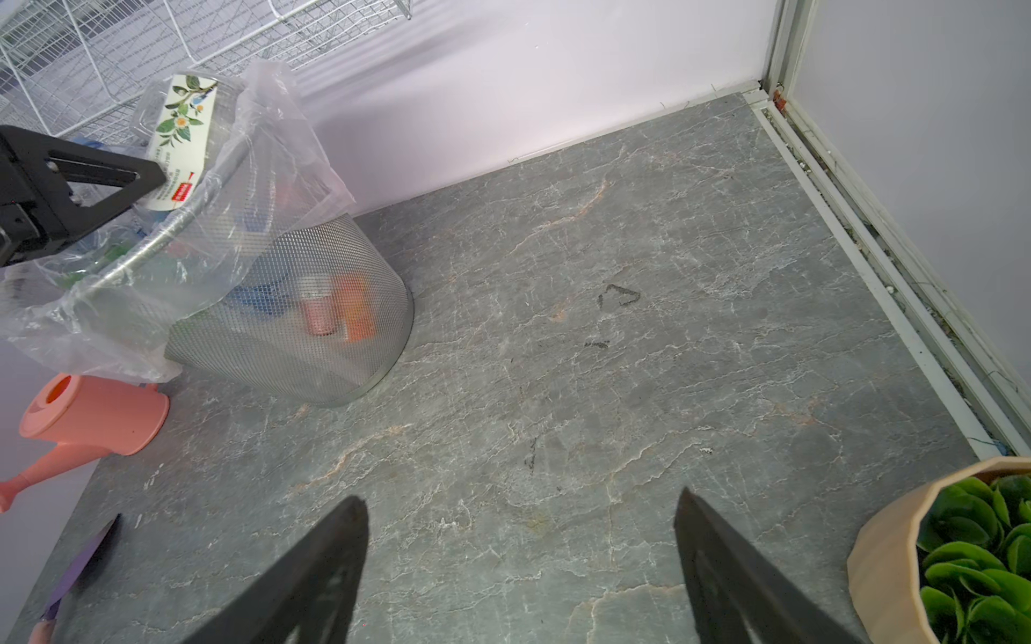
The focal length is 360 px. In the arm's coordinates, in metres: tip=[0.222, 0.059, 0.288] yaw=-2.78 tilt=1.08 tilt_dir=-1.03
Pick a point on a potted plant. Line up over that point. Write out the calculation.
Potted plant: at (948, 557)
Spot straight below the gripper: (621, 550)
Error right in the picture ~ 0.166 m
Error up in the picture ~ -0.008 m
Picture right, in the arm's axes = (cos(yaw), sin(yaw)) = (cos(-2.78), sin(-2.78)) = (-0.935, -0.354)
Picture up, in the arm's axes = (-sin(yaw), cos(yaw)) = (0.354, -0.935)
Move = error right * picture right + error up * picture up = 0.166 * (-0.935, -0.354) + (-0.008) * (0.354, -0.935) = (-0.158, -0.051) m
Goal = tip + move = (0.222, 0.059) + (-0.158, -0.051) = (0.064, 0.008) m
Distance to move = sqrt((-0.158)**2 + (-0.051)**2) = 0.166 m
Already lined up (within 0.02 m)? 0.166 >= 0.02, so no
